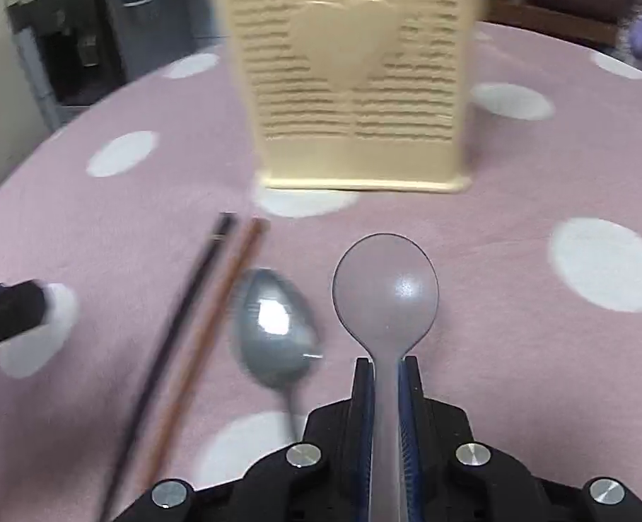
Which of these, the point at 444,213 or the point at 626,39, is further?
the point at 626,39

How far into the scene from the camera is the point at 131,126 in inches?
15.47

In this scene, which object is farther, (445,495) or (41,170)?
(41,170)

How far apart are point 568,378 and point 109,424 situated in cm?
21.0

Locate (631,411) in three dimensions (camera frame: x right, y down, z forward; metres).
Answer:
(0.130, 0.066, 0.143)

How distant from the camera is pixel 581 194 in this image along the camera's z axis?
23.8 centimetres

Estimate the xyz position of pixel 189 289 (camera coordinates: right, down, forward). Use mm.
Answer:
(-71, 15, 226)

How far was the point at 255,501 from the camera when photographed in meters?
0.07

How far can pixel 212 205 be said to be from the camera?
27.8cm

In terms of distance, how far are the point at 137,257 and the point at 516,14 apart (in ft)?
2.24

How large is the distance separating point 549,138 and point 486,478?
0.29 metres

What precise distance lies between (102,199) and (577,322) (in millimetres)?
329

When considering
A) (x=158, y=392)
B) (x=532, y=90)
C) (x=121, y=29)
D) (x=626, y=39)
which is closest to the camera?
(x=158, y=392)

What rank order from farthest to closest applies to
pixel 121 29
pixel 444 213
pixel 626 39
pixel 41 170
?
pixel 121 29
pixel 626 39
pixel 41 170
pixel 444 213

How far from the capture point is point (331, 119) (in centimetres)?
23.8

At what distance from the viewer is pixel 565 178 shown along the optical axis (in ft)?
0.82

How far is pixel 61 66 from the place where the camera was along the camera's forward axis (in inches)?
34.61

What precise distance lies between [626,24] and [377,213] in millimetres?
652

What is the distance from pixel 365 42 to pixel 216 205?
0.14 meters

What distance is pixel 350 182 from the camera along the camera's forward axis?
0.27 metres

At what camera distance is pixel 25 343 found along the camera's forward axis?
8.65 inches

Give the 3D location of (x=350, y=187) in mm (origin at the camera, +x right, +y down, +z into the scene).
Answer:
(18, -45, 267)

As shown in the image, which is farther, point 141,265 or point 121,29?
point 121,29
